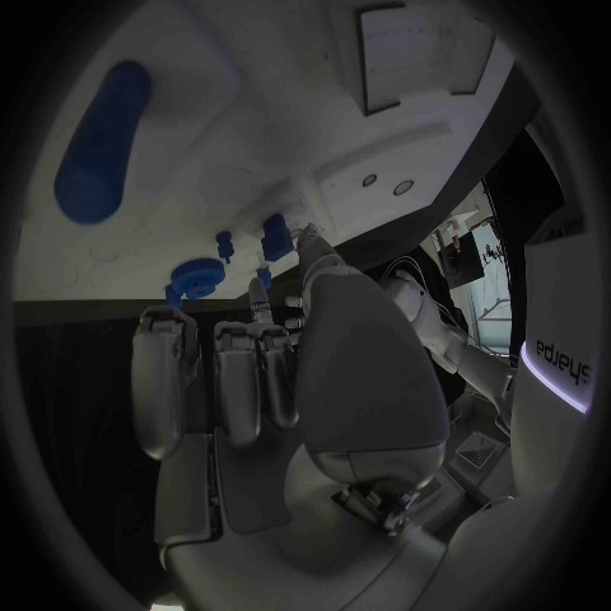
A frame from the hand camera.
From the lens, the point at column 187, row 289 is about 16 cm away.
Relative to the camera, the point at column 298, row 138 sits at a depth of 8 cm.
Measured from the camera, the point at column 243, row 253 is 19 cm away.
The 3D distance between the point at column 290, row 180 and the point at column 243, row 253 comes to 10 cm.
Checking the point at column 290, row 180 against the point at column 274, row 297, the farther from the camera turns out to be the point at column 274, row 297.
